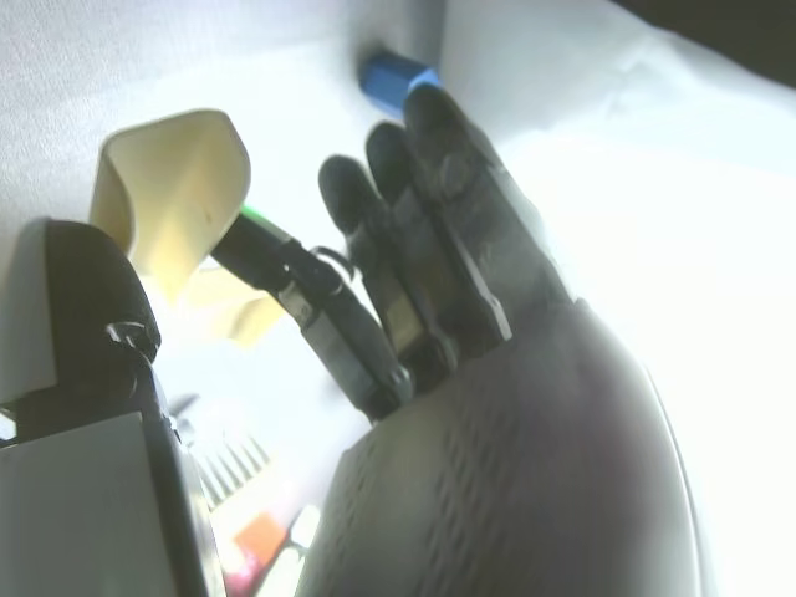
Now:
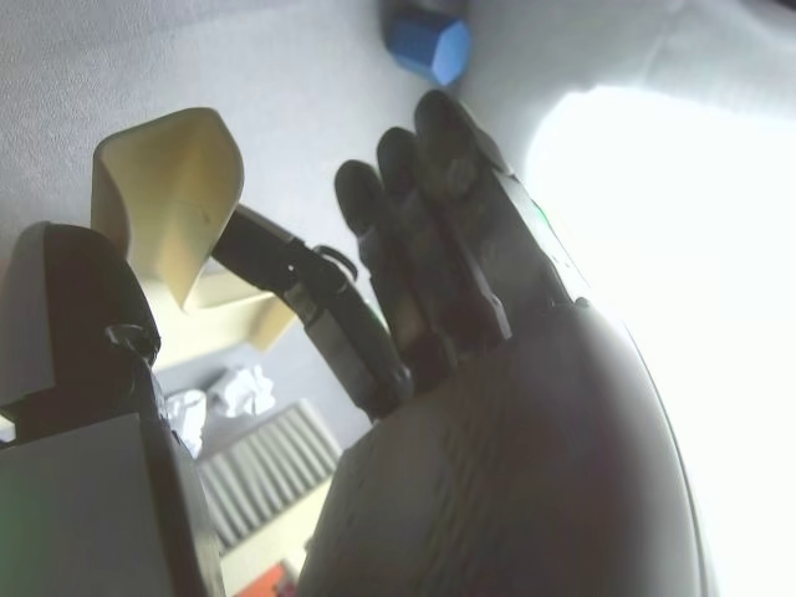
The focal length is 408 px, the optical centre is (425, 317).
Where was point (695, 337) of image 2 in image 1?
[655, 358]
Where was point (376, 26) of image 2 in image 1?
[351, 70]
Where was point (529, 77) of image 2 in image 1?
[496, 117]
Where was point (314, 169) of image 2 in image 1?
[291, 201]
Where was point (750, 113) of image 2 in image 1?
[692, 159]
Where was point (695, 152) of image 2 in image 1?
[646, 191]
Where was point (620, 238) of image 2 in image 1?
[582, 265]
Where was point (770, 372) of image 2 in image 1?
[723, 391]
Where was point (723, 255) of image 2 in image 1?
[675, 284]
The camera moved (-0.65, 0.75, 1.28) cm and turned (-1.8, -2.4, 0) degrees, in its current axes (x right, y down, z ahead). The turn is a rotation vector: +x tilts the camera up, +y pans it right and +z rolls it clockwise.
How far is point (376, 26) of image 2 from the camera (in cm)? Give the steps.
Same point in image 1: (351, 70)
Lens distortion: small
Corrected for the turn = (351, 70) rotated by (1.8, 2.4, 0) degrees = (367, 54)
Shift in y = 54 - 26 = 28 px
Pixels from centre = 54 - 317 = -263 px
Depth = (focal length * move down - pixels from centre * move ahead) / shift = (408 * 0.75 - (-263) * 1.28) / 28 = (306 - (-336.64)) / 28 = 642.64 / 28 = 23.0 cm
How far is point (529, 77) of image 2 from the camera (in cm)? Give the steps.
Same point in image 1: (496, 117)
Lens distortion: small
Corrected for the turn = (496, 117) rotated by (1.8, 2.4, 0) degrees = (515, 99)
Shift in y = 99 - 77 = 22 px
Pixels from centre = 99 - 317 = -218 px
Depth = (focal length * move down - pixels from centre * move ahead) / shift = (408 * 0.75 - (-218) * 1.28) / 22 = (306 - (-279.04)) / 22 = 585.04 / 22 = 26.6 cm
